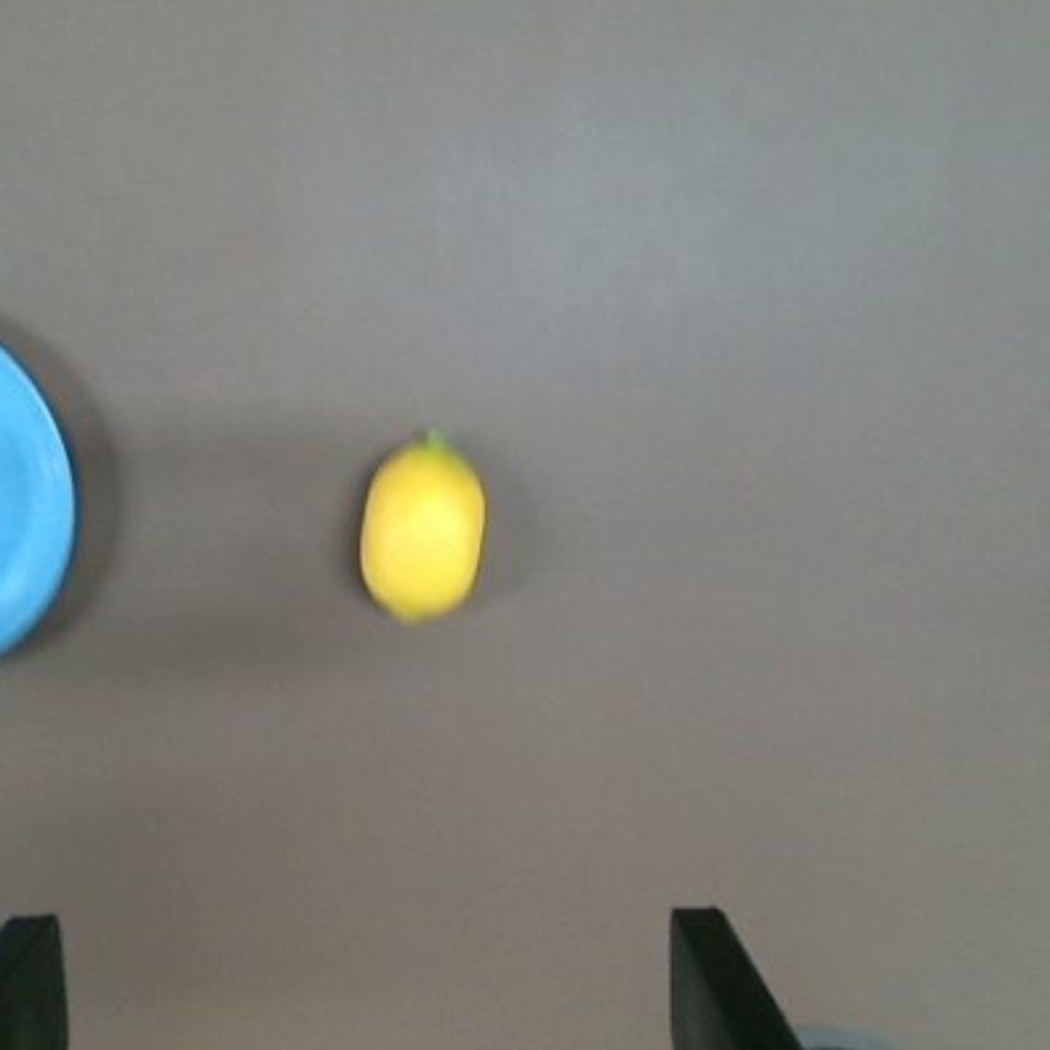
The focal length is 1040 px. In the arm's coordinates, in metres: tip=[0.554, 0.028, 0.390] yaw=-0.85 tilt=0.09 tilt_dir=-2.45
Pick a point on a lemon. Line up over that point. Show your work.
Lemon: at (422, 526)
Spot straight below the gripper: (410, 531)
Error right in the picture ~ 0.006 m
Error up in the picture ~ 0.002 m
Picture right, in the arm's axes = (cos(yaw), sin(yaw)) = (cos(-0.85), sin(-0.85)) = (0.660, -0.751)
Picture up, in the arm's axes = (-sin(yaw), cos(yaw)) = (0.751, 0.660)
Move = error right * picture right + error up * picture up = 0.006 * (0.660, -0.751) + 0.002 * (0.751, 0.660) = (0.005, -0.003) m
New position = tip + move = (0.554, 0.028) + (0.005, -0.003) = (0.559, 0.025) m
Distance to move = sqrt(0.005**2 + (-0.003)**2) = 0.006 m
Lined up already (within 0.02 m)? 0.006 < 0.02, so yes
